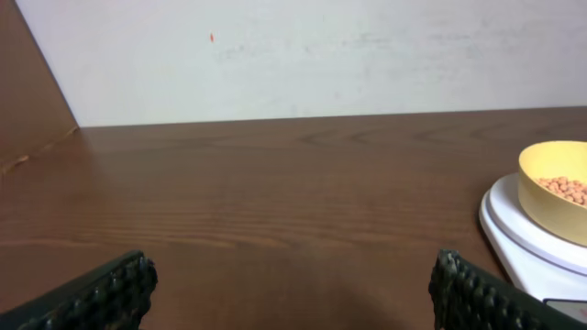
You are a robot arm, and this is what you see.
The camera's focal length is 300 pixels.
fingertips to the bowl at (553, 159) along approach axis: 8.0 inches.
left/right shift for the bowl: Right by 10.4 inches.
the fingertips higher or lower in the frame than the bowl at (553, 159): Lower.
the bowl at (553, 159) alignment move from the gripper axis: Right by 10.4 inches; down by 2.1 inches.
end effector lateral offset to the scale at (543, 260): Right by 8.3 inches.
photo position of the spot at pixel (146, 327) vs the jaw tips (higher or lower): Lower.
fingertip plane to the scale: 4.7 inches.
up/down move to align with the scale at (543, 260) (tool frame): Down by 4.4 inches.
